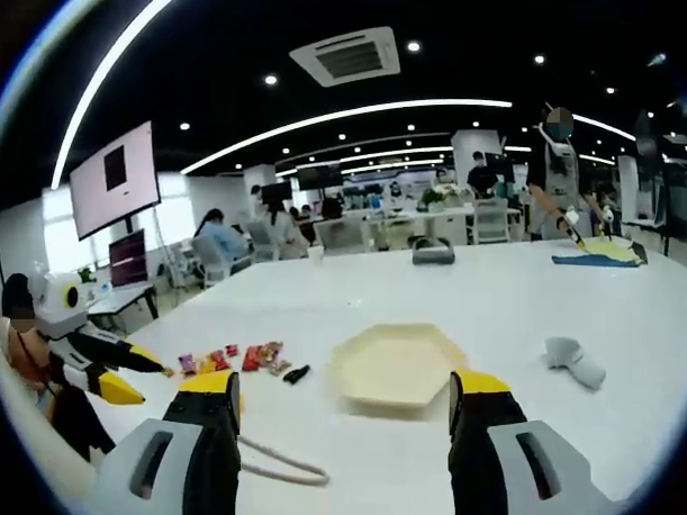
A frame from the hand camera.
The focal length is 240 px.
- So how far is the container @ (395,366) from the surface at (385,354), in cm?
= 3.8
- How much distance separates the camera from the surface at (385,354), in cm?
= 39.1
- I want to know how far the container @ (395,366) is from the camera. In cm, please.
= 35.6
